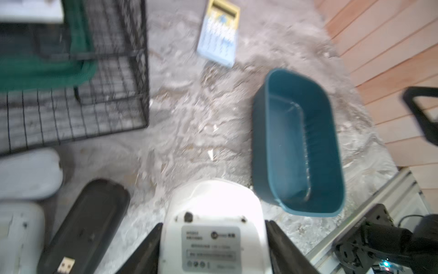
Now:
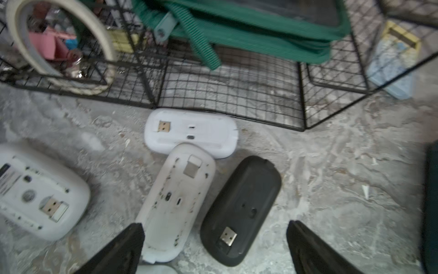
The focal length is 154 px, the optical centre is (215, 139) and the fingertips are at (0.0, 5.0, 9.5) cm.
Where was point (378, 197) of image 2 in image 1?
[220, 155]
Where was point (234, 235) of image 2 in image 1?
[72, 262]
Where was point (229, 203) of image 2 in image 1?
[62, 238]
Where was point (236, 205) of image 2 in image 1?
[71, 236]
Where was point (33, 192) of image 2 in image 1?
out of view
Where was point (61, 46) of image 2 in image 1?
out of view
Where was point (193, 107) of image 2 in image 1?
[9, 149]
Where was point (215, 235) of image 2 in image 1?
[51, 270]
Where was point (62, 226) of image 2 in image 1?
out of view
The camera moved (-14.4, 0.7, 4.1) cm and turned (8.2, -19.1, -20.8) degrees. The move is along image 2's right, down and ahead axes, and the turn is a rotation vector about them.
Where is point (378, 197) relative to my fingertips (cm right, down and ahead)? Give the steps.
Match in image 1: (220, 155)
Lens distortion: small
Corrected for the turn = (220, 155) rotated by (-8.2, 19.1, 20.8) degrees = (263, 190)
Shift in x = 263 − 378 = -115 px
Pixels from centre = 263 − 215 = 48 px
Depth = (focal length × move right − pixels from centre × move ahead) / shift = (154 × (-14.4) − 48 × 4.1) / (-115) = (-2217.6 − 196.8) / (-115) = -2414.4 / (-115) = 21.0 cm
Right of the camera ≈ 22.4 cm
Down from the camera ≈ 7.4 cm
From the fingertips = (right, down, depth) − fingertips = (22.4, 7.4, 21.0) − (0.0, 5.0, 9.5) = (22.4, 2.4, 11.5) cm
Is that point where the fingertips would close? no
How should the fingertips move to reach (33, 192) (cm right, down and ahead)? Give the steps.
Match in image 1: out of view, so can't triangulate
Estimated depth ≈ 14.1 cm
Right of the camera ≈ -16.8 cm
Down from the camera ≈ 4.6 cm
From the fingertips = (right, down, depth) − fingertips = (-16.8, 4.6, 14.1) − (0.0, 5.0, 9.5) = (-16.8, -0.4, 4.6) cm
Is that point where the fingertips would close? no
